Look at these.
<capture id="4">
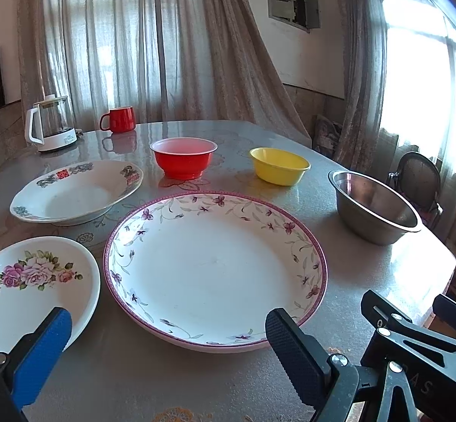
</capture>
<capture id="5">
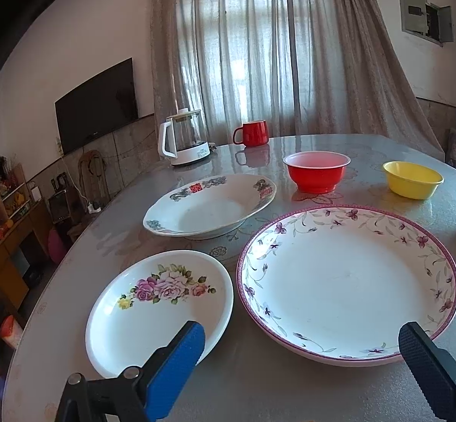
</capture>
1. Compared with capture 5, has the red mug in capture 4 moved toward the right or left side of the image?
left
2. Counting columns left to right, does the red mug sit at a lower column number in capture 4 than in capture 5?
yes
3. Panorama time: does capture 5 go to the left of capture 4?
yes
